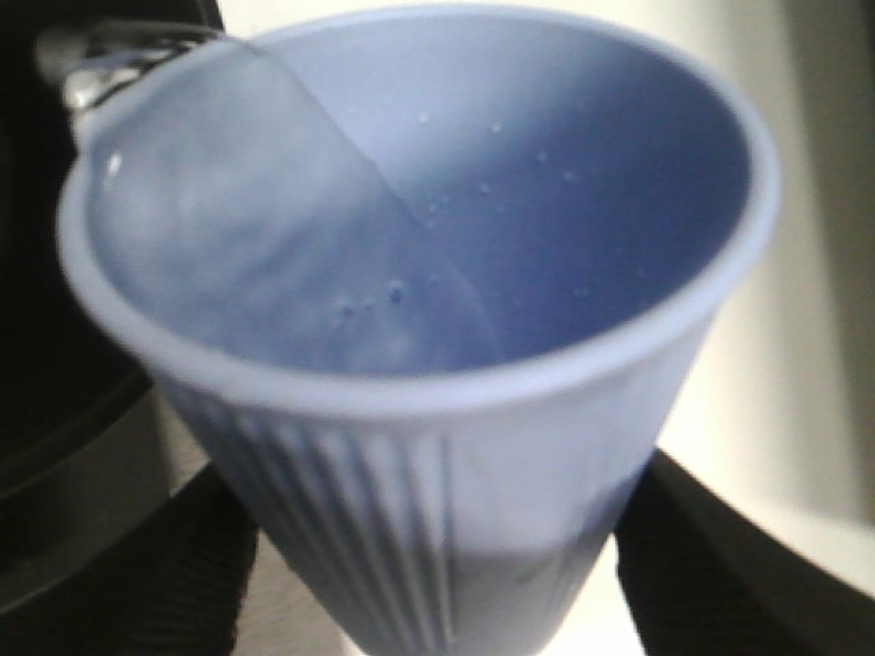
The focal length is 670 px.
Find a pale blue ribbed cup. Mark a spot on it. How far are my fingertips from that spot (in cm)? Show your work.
Where the fingertips would meet: pixel (446, 495), depth ≈ 11.7 cm
Pale blue ribbed cup: pixel (409, 463), depth ≈ 6.2 cm
Forward = object depth − fingertip depth = 6.2 − 11.7 = -5.5 cm
Right of the fingertips ≈ -0.4 cm
Down from the fingertips ≈ -1.8 cm
Distance = √(forward² + right² + down²) = √((-5.5)² + (-0.4)² + (-1.8)²) = 5.8 cm
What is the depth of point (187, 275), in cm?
9.8
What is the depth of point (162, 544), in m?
0.080
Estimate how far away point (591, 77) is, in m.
0.102
